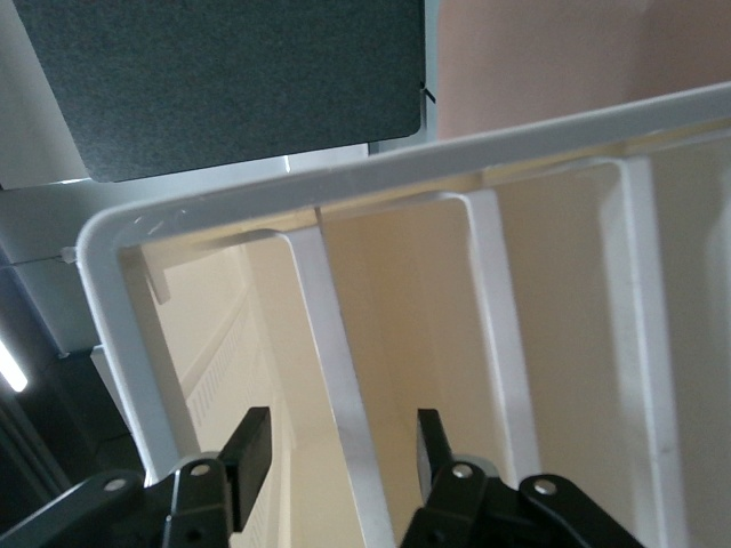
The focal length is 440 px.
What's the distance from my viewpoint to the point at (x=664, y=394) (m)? It's roughly 0.194 m from the lens.
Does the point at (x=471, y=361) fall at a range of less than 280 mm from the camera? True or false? true
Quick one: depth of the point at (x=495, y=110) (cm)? The depth is 45.9 cm.
